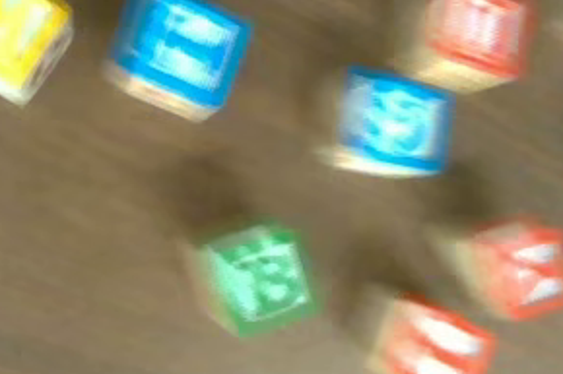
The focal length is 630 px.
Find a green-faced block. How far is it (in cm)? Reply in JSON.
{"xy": [251, 262], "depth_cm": 20.8}
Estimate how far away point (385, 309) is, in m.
0.25
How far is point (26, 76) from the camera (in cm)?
18.8
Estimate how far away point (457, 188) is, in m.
0.26
